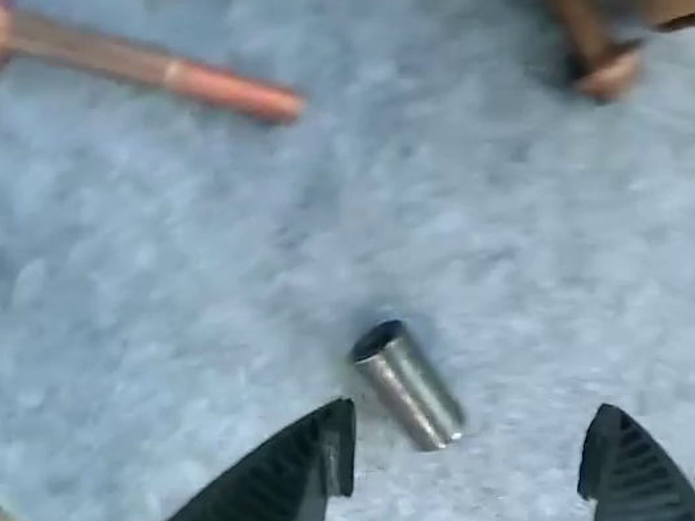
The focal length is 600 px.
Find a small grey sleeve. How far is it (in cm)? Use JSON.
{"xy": [407, 385], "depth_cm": 16.2}
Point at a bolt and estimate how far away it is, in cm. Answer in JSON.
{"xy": [139, 61], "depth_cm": 13.5}
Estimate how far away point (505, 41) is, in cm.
15.4
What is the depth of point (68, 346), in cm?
15.8
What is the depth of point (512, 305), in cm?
17.5
